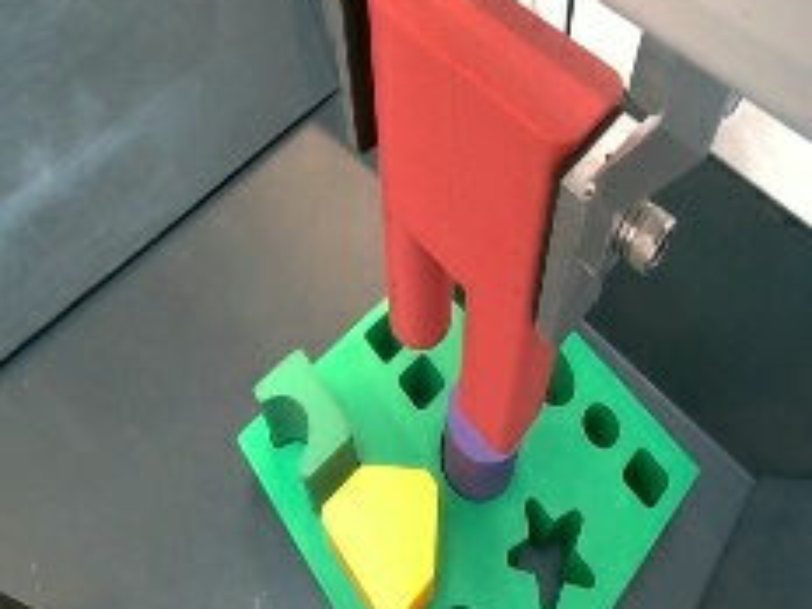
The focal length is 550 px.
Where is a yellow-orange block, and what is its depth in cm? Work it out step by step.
Pixel: (379, 523)
Edges: (337, 553), (435, 553)
Span in the image = 435 - 337 = 98 px
Actual span ≈ 5.4 cm
Distance from the camera = focal length · actual span / span in the image = 550 · 5.4 / 98 = 30.3 cm
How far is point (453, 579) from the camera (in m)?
0.34
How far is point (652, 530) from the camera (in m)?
0.36
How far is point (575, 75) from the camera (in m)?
0.11
